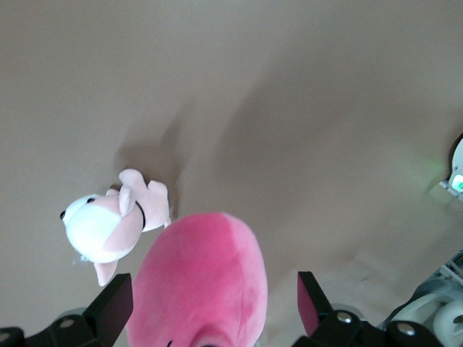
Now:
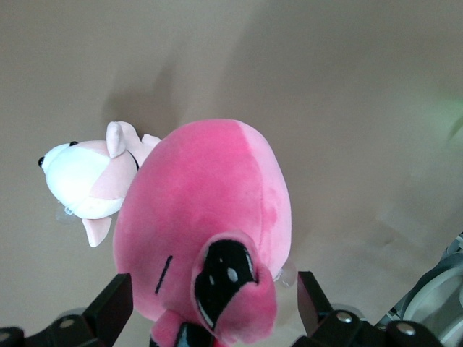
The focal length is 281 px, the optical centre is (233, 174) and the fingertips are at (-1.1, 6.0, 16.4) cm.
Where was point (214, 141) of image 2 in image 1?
[209, 246]
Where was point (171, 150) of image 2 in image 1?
[175, 249]
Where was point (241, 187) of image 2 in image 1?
[227, 291]
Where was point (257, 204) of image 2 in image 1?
[238, 304]
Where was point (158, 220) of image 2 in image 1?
[162, 311]
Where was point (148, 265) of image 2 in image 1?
[154, 343]
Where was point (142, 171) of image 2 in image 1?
[151, 263]
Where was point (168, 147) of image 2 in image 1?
[172, 243]
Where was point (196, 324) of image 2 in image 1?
out of view
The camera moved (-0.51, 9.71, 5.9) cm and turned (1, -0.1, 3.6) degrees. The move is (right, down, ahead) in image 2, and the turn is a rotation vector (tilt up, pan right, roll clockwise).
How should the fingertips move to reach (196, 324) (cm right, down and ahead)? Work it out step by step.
Match in image 1: out of view, so can't triangulate
Depth by eye ≈ 14.6 cm
Right of the camera = (x − centre x) × depth / focal length = (196 − 233) × 14.6 / 281 = -1.9 cm
Down from the camera = (y − centre y) × depth / focal length = (324 − 174) × 14.6 / 281 = 7.8 cm
Offset = (right, down, depth) − fingertips = (-1.9, 7.8, 14.6) − (-1.1, 6.0, 16.4) = (-0.8, 1.8, -1.8) cm
Would closing now pinch that exact spot? maybe
